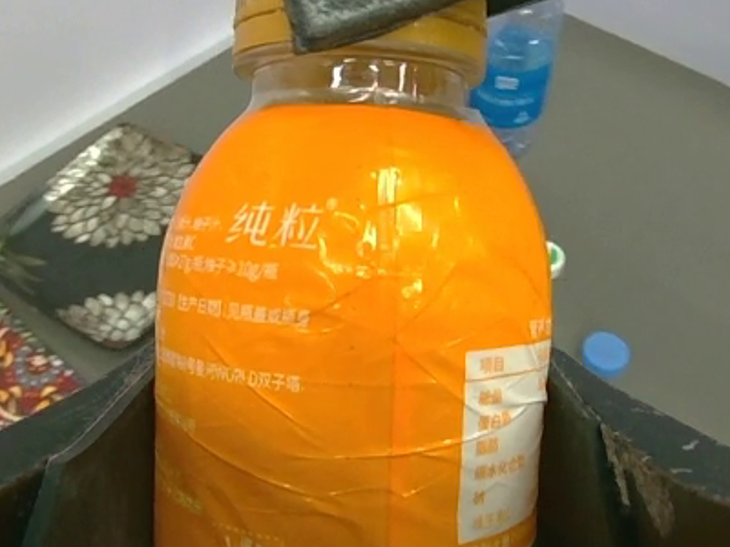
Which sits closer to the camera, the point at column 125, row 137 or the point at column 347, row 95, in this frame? point at column 347, row 95
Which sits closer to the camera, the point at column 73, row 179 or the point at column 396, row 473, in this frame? point at column 396, row 473
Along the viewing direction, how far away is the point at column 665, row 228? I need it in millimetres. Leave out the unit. 610
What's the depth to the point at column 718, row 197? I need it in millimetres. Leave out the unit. 628
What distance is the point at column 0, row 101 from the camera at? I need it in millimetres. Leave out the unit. 655
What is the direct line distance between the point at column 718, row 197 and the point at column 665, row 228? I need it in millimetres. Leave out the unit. 64
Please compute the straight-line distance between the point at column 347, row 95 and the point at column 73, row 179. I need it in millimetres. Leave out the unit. 613
